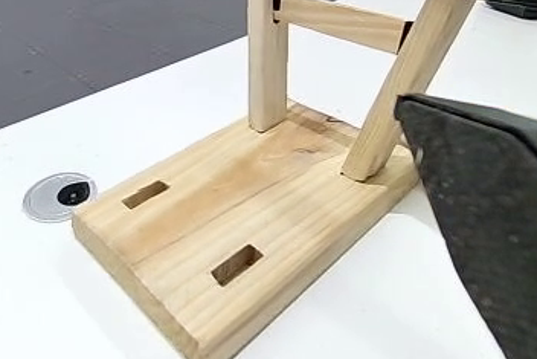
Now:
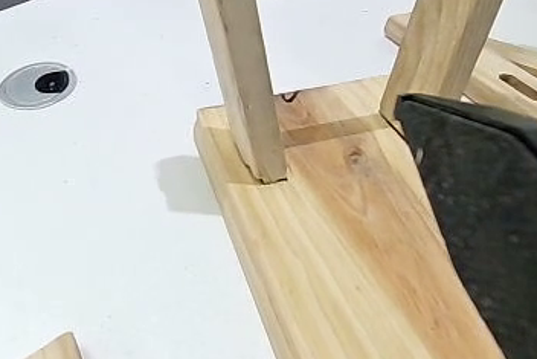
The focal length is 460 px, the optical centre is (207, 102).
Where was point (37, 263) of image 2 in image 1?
out of view
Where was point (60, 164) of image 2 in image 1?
[76, 282]
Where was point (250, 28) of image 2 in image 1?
moved
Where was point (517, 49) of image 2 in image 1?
hidden
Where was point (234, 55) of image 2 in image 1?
moved
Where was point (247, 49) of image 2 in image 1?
moved
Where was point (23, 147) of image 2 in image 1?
[42, 262]
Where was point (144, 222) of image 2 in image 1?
[154, 350]
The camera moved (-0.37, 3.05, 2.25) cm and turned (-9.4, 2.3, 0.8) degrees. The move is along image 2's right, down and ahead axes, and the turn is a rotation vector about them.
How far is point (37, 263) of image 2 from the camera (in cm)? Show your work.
Same point in image 1: out of view, so can't triangulate
Depth by eye ≈ 24.6 cm
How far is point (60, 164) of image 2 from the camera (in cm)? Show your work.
Same point in image 1: (76, 282)
Lens distortion: small
Without the rotation = (76, 282) rotated by (9.4, -2.3, -0.8) degrees = (65, 203)
Parallax in y = 203 − 164 = 39 px
Pixels from centre = 203 − 102 = 101 px
Depth = (focal length × move down − pixels from centre × move ahead) / parallax = (460 × 3.05 − 101 × 2.25) / 39 = (1403 − 227.25) / 39 = 1175.75 / 39 = 30.1 cm
